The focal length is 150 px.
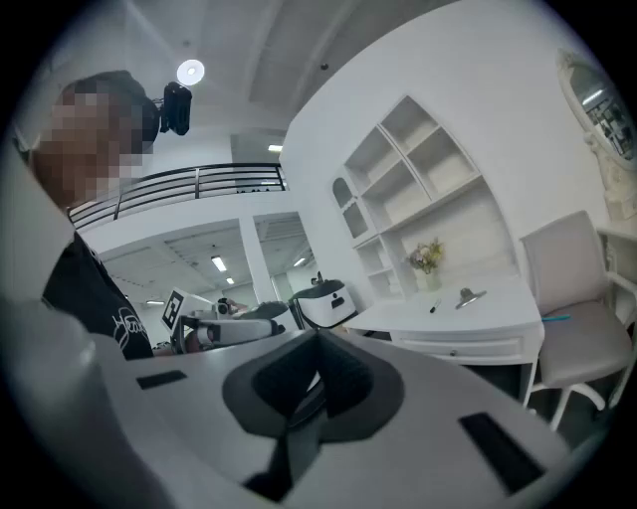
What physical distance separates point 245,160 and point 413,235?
4.021 m

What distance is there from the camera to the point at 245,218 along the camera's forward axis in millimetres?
2075

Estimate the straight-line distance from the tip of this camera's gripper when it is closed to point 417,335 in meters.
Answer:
0.663

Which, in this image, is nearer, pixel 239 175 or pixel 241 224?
pixel 241 224

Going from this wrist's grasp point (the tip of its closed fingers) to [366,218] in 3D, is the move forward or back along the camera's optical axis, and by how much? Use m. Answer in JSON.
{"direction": "forward", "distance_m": 0.953}

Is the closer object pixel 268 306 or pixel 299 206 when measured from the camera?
pixel 268 306

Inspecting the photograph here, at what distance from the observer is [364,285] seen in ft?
5.245

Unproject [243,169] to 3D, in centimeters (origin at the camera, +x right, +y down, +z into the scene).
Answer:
(-155.3, -173.9, 256.3)

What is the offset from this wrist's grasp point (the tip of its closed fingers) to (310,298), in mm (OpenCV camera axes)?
(-100, 368, 1334)

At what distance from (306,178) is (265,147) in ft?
7.763

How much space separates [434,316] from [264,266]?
1943 mm

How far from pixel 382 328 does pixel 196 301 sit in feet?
2.577

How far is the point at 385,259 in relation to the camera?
4.264 ft

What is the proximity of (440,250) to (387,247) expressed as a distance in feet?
1.186

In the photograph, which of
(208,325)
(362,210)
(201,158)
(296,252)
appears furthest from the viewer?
(296,252)

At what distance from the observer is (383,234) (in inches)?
40.84

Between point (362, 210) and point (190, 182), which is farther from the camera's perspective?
point (190, 182)

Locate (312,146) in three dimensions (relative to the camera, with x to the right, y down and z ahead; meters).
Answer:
(-0.125, -1.538, 1.826)

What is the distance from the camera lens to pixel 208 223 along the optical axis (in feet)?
5.939

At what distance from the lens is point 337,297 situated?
4.876 ft

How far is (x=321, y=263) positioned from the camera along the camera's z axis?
2248 mm

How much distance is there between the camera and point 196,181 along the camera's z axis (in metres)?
2.014

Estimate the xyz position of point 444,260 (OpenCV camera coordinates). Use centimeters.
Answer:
(86.0, 3.4, 87.2)

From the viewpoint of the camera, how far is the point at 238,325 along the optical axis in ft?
0.516

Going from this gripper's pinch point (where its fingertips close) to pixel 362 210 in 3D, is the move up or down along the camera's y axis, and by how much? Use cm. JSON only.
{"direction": "up", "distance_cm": 39.6}

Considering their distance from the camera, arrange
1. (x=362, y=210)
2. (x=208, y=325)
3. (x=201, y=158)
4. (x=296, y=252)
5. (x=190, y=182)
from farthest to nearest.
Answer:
(x=296, y=252) → (x=201, y=158) → (x=190, y=182) → (x=362, y=210) → (x=208, y=325)

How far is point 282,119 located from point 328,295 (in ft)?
14.909
